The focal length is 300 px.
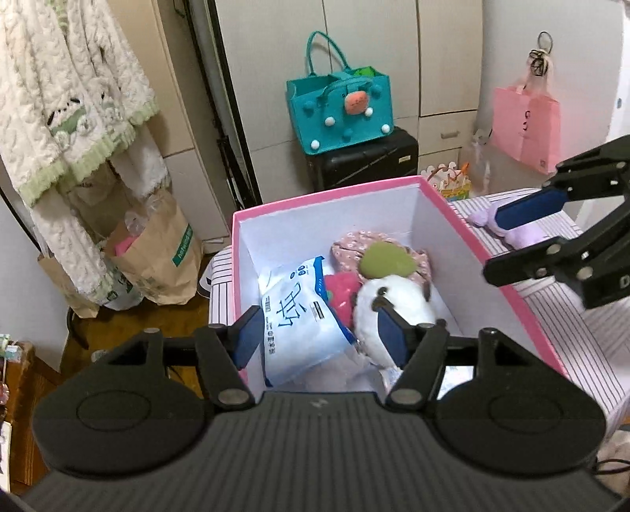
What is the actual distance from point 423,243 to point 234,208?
113.6cm

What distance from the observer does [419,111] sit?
101.4 centimetres

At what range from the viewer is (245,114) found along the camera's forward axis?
84.3cm

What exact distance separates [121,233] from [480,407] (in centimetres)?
104.8

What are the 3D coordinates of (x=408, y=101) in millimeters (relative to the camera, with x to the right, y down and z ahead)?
(341, -535, 975)

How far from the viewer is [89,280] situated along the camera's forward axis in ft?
1.866

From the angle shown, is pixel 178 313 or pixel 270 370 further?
pixel 178 313

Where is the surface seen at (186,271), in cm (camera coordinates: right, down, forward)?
(-45.0, 9.5, 93.8)

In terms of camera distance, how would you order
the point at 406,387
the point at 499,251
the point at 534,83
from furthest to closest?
1. the point at 534,83
2. the point at 499,251
3. the point at 406,387

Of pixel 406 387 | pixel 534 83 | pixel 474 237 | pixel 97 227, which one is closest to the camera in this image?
pixel 406 387

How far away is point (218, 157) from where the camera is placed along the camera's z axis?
3.761 ft

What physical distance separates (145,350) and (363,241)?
250mm

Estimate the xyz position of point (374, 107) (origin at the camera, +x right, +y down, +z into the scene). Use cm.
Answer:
(16.1, -38.8, 76.2)

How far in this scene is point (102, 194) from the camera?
0.899 meters

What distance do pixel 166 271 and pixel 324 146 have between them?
625 mm

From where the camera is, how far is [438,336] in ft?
0.306

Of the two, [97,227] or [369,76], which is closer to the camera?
[369,76]

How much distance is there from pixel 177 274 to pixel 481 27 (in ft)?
4.889

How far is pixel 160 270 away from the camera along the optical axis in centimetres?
83.6

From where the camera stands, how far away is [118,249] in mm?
808

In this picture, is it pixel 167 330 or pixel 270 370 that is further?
pixel 167 330

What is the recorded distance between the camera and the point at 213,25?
0.483 metres

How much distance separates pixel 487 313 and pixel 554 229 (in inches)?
11.11
